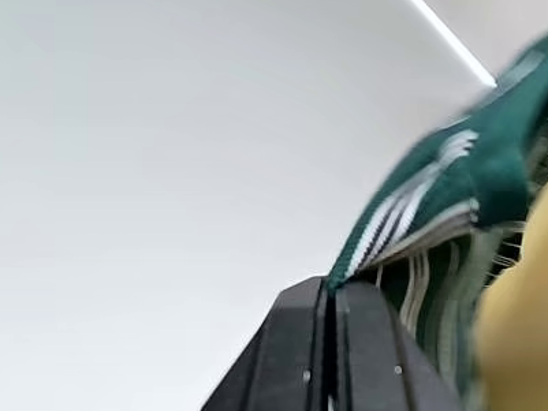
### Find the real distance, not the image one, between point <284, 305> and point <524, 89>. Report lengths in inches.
around 3.5 in

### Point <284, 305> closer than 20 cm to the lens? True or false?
true

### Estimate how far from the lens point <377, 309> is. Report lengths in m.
around 0.073 m

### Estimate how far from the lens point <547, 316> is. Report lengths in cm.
around 35.0 cm

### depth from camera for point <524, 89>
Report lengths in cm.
around 10.9 cm

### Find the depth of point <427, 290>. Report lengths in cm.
around 10.1 cm

